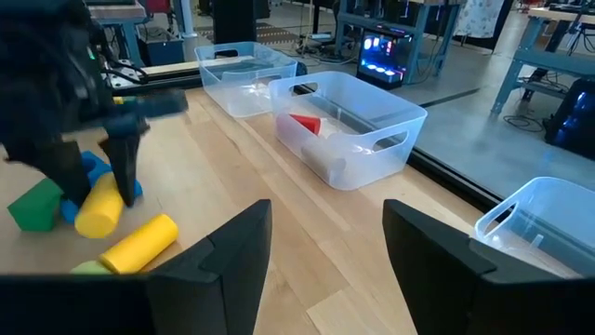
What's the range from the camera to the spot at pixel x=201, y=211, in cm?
33.4 centimetres

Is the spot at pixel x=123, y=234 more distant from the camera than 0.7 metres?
no

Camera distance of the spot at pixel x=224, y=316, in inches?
2.4 inches

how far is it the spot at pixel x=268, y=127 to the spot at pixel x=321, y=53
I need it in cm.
384.6 centimetres

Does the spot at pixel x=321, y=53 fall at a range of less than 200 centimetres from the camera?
no

